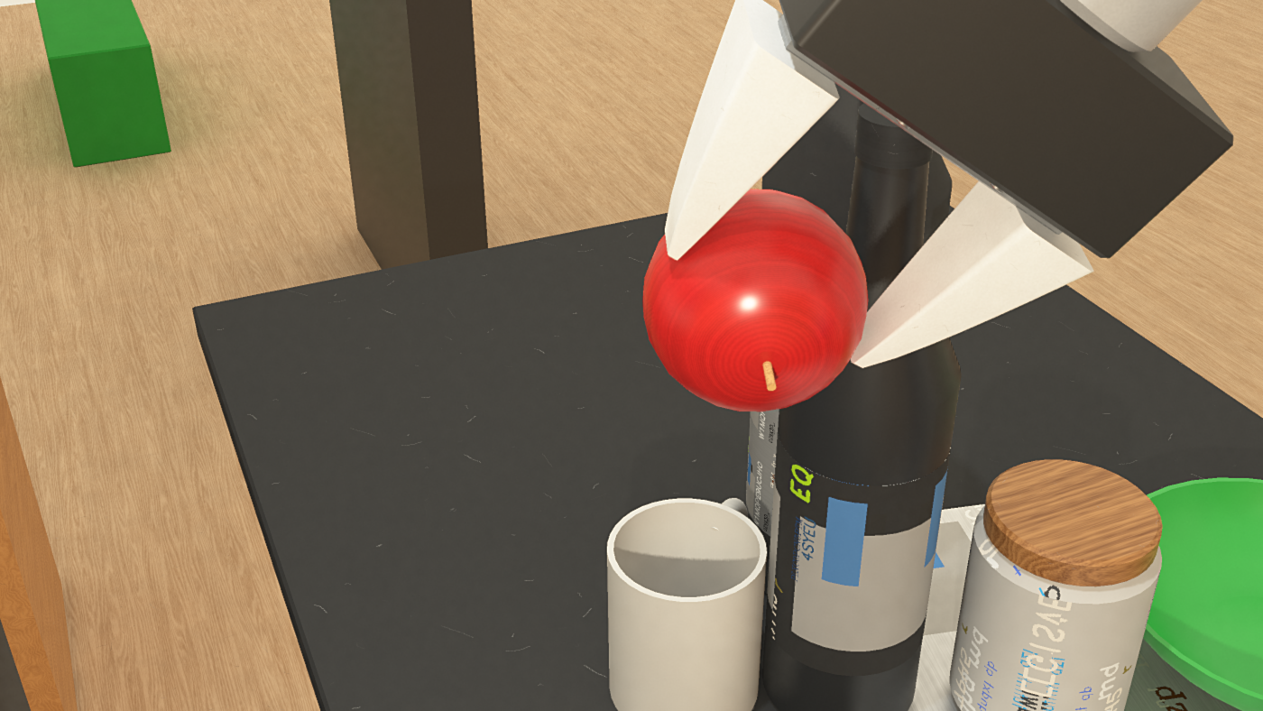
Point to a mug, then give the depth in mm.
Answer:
(686, 632), 616 mm

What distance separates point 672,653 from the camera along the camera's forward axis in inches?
24.55

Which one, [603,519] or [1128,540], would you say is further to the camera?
[603,519]

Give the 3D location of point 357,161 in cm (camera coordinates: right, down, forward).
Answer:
(-57.2, -40.6, 285.2)

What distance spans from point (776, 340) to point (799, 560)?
0.25 m

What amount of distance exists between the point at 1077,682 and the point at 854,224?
0.24m

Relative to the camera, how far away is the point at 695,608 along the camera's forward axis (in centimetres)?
60.8

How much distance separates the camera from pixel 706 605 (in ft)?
2.00

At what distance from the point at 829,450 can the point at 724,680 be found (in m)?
0.14

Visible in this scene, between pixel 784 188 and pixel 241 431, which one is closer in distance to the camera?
pixel 784 188

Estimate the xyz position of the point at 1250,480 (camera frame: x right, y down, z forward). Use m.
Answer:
(0.340, 0.069, 0.750)

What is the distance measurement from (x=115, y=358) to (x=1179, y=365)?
6.989ft

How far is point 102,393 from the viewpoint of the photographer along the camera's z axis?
2.48 m

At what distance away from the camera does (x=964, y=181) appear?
3238 mm

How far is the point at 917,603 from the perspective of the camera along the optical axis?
622mm

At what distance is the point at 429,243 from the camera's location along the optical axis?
2408mm

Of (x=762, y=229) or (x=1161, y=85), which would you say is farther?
(x=762, y=229)

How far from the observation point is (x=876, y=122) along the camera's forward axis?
51.7cm
